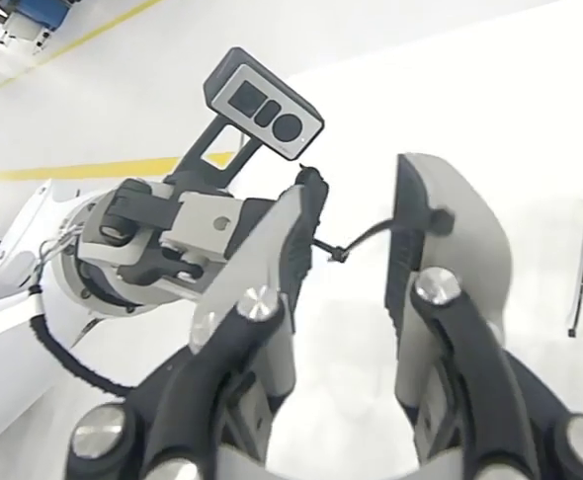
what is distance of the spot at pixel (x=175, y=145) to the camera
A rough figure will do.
2.3 m
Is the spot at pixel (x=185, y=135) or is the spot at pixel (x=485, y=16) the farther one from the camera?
the spot at pixel (x=185, y=135)
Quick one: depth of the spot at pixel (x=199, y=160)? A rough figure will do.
0.3 m
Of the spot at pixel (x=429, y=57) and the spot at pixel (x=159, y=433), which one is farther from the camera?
the spot at pixel (x=429, y=57)
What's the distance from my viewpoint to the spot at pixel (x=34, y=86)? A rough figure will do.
4.5 m
